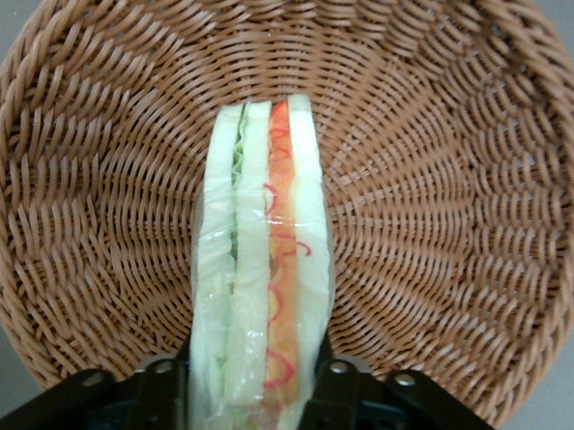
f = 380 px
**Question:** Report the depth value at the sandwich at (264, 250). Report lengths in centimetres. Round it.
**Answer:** Roughly 13 centimetres.

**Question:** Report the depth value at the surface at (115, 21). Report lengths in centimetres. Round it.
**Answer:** Roughly 17 centimetres.

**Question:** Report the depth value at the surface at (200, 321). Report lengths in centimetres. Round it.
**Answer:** Roughly 13 centimetres.

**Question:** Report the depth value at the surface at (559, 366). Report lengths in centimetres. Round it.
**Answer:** Roughly 25 centimetres.

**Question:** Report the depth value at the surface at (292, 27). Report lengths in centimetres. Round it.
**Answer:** Roughly 20 centimetres.

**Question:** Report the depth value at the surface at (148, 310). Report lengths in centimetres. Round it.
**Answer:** Roughly 22 centimetres.

